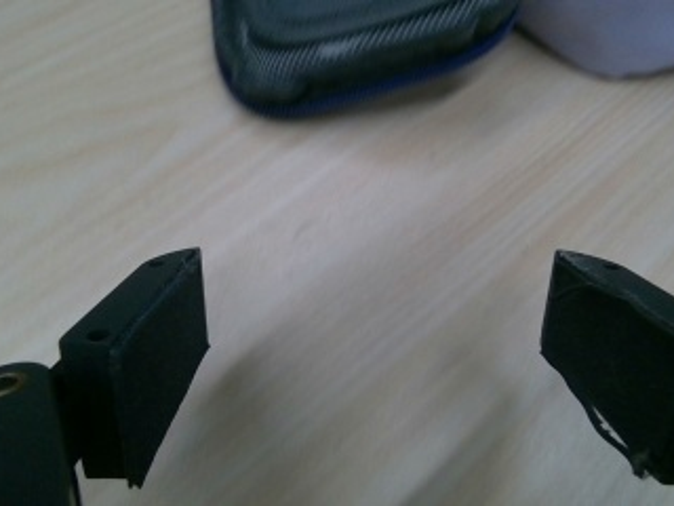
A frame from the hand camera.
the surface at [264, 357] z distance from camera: 11.5 centimetres.
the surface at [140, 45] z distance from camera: 17.4 centimetres.
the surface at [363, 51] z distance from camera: 14.5 centimetres.
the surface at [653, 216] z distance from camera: 13.9 centimetres.
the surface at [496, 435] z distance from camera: 10.7 centimetres.
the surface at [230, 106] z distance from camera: 15.8 centimetres.
